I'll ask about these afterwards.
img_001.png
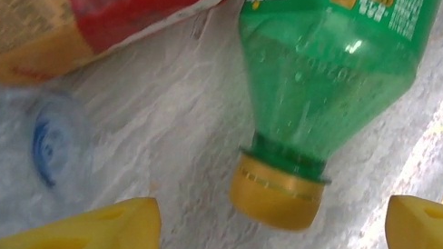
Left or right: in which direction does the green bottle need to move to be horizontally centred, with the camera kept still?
left
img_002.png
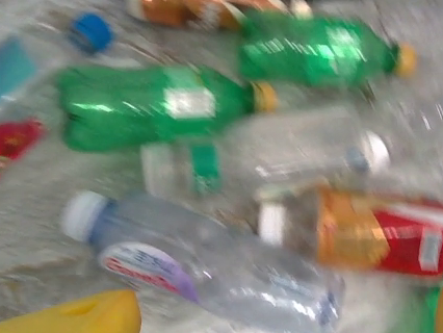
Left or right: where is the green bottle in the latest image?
left
